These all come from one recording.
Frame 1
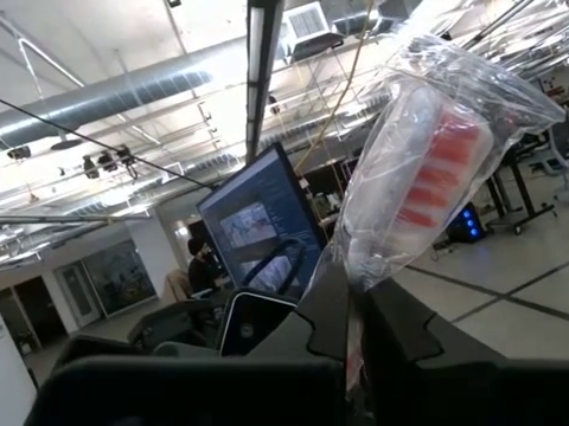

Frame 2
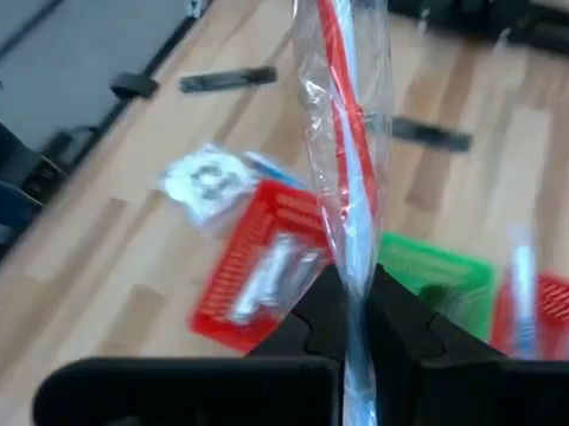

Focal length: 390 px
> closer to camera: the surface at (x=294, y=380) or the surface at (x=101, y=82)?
the surface at (x=294, y=380)
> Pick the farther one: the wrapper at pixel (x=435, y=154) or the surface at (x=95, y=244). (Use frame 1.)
the surface at (x=95, y=244)
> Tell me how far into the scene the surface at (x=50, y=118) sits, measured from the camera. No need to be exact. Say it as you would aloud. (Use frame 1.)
eleven feet
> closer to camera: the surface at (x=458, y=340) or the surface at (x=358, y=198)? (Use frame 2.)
the surface at (x=458, y=340)
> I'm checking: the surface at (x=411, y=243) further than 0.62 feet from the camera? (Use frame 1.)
nope
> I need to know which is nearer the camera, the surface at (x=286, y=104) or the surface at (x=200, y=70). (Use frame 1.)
the surface at (x=200, y=70)
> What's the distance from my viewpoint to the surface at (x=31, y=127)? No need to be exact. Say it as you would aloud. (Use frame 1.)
eleven feet
